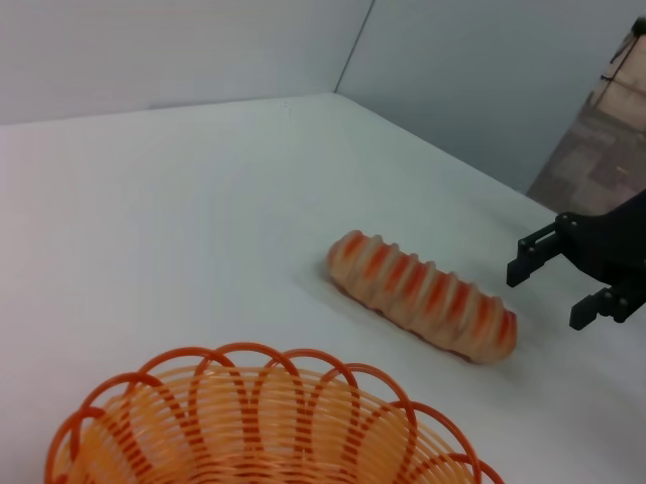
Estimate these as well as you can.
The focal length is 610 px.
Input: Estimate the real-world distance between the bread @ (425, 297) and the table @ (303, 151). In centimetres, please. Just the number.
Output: 28
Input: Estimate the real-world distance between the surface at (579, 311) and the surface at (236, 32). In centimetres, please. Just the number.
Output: 42
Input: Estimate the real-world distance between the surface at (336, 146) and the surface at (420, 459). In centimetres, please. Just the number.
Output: 47
